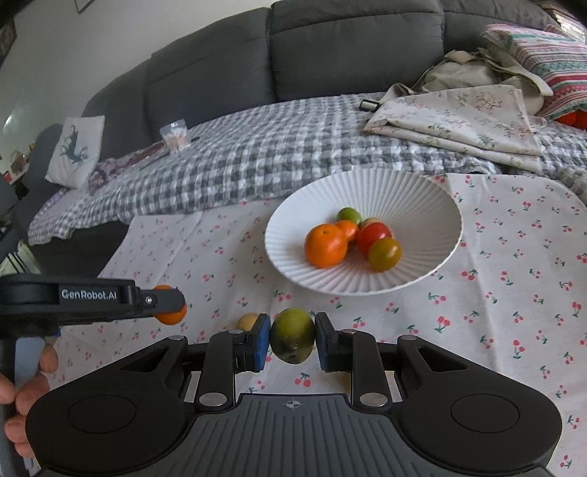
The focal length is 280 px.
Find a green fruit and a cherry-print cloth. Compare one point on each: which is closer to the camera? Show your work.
Green fruit: pixel (292, 335), depth ≈ 12.1 cm
Cherry-print cloth: pixel (506, 303), depth ≈ 19.8 cm
Compare the depths: 12.1 < 19.8
Closer: green fruit
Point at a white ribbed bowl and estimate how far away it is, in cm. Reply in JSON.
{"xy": [420, 214], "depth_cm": 29.2}
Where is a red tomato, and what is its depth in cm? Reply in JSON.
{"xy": [376, 230], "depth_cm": 26.9}
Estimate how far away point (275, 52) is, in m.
0.76
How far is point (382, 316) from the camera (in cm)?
23.7
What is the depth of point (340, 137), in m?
0.43
